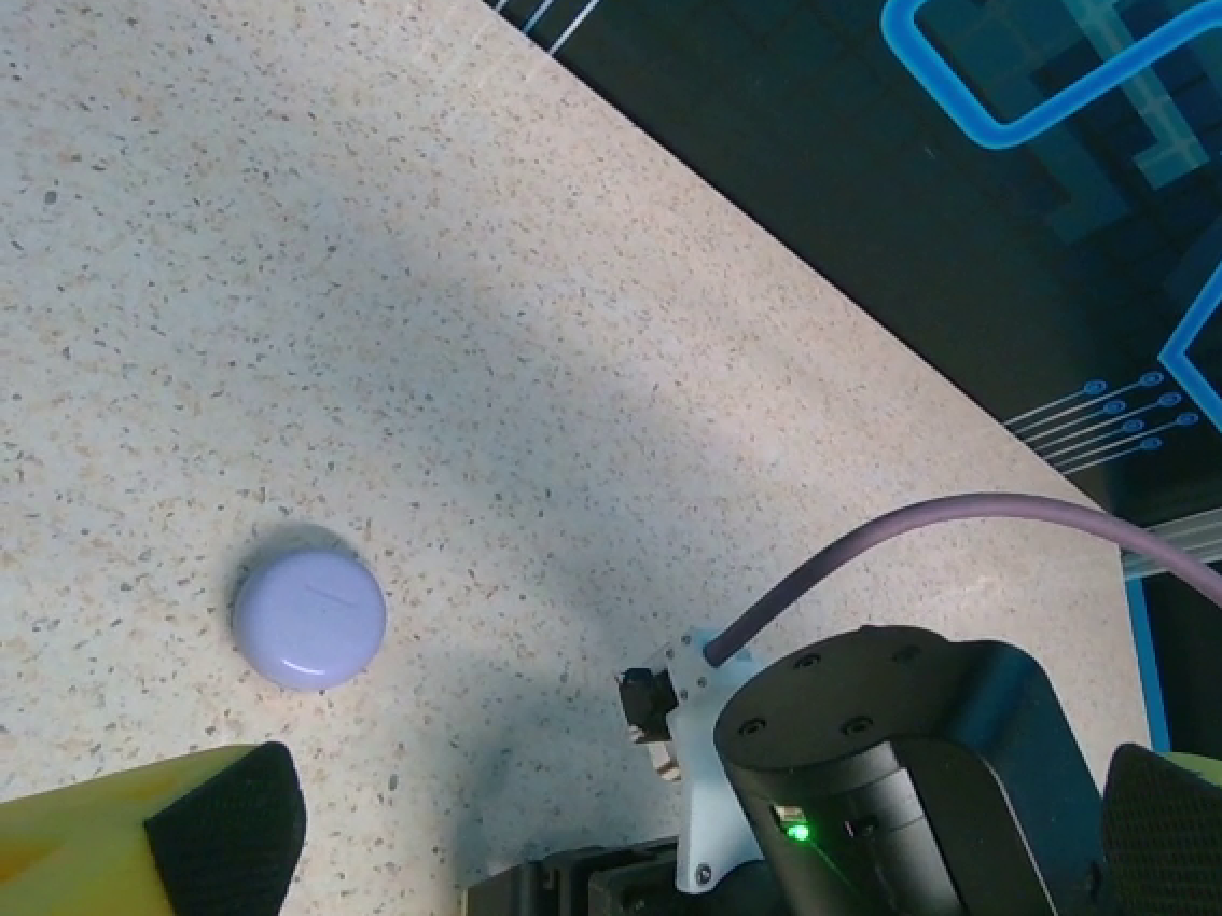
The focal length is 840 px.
A gripper closing on the purple round case needs an opening of about 5 centimetres.
The camera is separated from the purple round case by 28 centimetres.
